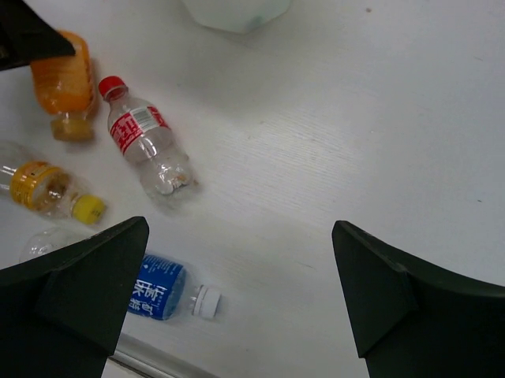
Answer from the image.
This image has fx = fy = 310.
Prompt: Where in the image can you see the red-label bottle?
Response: [146, 142]

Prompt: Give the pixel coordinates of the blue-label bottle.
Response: [158, 287]

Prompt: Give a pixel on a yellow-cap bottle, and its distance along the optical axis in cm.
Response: [47, 189], 34.5 centimeters

